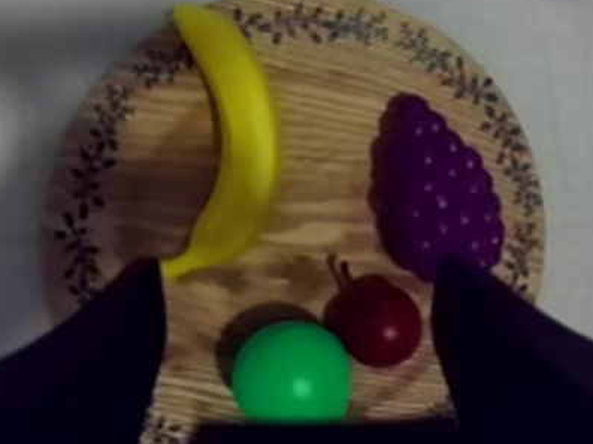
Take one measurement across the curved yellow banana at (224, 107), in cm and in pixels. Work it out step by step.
Physical size: about 14.0 cm
Endpoints: (218, 263), (229, 19)
Apparent size = sqrt((229 - 218)^2 + (263 - 19)^2) = 244 px
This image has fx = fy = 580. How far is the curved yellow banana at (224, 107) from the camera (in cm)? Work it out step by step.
Depth = focal length * physical size / apparent size = 580 * 14.0 / 244 = 33.3 cm
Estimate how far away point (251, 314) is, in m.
0.358
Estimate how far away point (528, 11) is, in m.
0.398
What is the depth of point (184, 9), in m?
0.319
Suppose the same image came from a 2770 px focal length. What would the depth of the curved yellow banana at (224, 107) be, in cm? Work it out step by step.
Depth = focal length * physical size / apparent size = 2770 * 14.0 / 244 = 158.9 cm
